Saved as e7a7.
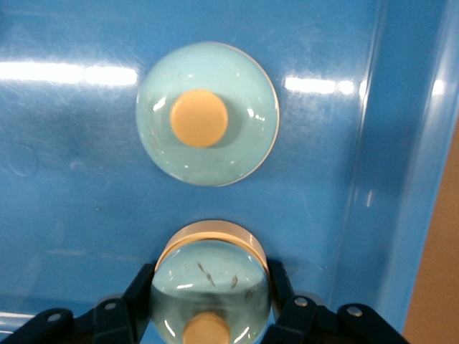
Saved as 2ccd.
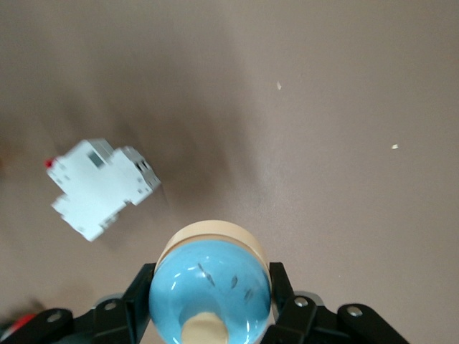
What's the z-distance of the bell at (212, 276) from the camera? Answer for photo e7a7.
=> 0.121 m.
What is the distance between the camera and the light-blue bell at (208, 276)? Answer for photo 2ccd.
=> 0.119 m.
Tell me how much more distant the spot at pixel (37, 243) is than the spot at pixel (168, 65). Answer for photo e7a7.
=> 0.051 m.
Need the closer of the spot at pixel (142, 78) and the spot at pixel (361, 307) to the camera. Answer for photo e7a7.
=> The spot at pixel (361, 307).
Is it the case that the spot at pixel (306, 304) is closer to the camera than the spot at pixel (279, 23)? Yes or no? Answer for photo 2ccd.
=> Yes.
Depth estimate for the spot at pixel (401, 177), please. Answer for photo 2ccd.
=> 0.275 m.
